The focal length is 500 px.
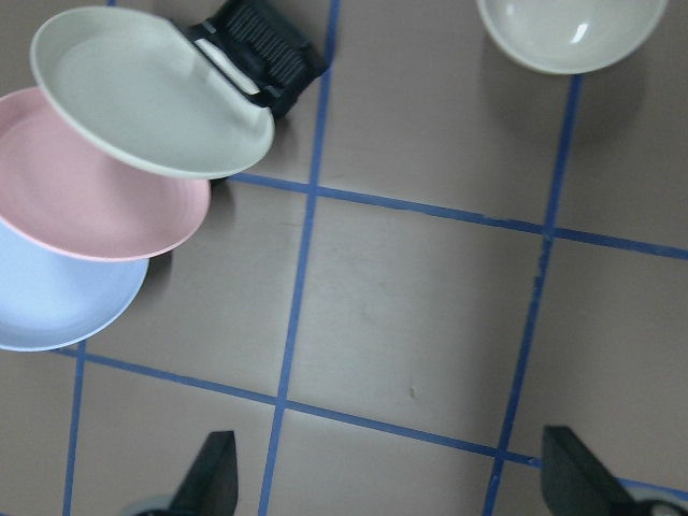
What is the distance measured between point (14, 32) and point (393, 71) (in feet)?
1.359

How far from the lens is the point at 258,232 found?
529 mm

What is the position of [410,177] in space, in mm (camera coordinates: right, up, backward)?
(64, 83, -502)

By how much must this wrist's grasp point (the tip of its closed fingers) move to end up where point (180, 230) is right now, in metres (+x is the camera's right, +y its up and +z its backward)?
(-0.170, 0.085, -0.311)

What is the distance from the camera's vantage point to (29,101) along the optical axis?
1.460 ft

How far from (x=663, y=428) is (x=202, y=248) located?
510 mm

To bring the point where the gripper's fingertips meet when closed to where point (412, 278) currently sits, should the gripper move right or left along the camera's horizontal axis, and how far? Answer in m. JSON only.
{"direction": "right", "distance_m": 0.055}

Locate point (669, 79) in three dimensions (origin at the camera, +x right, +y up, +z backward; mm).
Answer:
(300, 169, -462)

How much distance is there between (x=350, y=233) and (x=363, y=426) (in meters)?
0.209

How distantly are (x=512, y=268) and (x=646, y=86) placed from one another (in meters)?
0.209

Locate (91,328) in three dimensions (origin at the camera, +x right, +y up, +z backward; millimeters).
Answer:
(-255, -68, -498)

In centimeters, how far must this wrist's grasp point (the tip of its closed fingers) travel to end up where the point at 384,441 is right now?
40.5

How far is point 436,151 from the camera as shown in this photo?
0.496 m

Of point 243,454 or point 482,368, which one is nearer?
point 482,368

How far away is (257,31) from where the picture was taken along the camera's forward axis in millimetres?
486

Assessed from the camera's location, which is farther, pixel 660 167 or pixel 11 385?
pixel 11 385

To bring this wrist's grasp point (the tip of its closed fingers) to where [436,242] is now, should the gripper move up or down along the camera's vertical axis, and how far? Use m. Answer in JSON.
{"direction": "up", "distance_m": 0.075}

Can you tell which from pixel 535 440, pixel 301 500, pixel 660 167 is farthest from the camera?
pixel 301 500

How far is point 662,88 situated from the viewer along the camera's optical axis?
46.4cm

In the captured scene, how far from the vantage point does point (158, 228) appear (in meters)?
0.469

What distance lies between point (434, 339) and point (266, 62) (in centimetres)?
32.6

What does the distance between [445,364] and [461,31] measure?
1.089 ft

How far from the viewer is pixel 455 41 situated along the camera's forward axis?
481 millimetres

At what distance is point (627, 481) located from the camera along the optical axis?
1.675 ft

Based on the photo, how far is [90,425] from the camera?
22.96 inches

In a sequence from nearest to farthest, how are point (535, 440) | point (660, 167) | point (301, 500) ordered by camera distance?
point (660, 167)
point (535, 440)
point (301, 500)

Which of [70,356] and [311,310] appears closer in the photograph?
[311,310]
